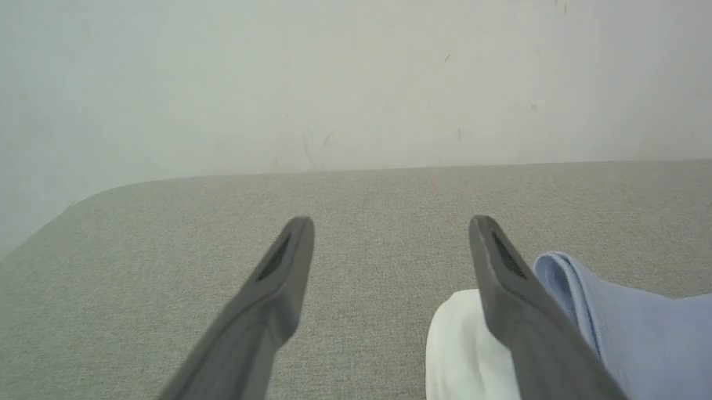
How far away from the viewer does the point at <531, 13> sit? Report lengths in cm. Leave out the unit. -> 54.9
Depth order question: does the point at <219, 48> come after the point at <301, 235> going away from the camera? -> Yes
What is the depth value of the point at <698, 286>? Report lengths in cm. Leave out the unit. -> 25.5
I'd like the distance from the camera to the point at <18, 117>. Report lengths in cm. Leave out the unit. -> 68.8
Tell me the distance from the viewpoint to the point at <373, 350>. Report lengths in cm. Leave out the unit. -> 24.6
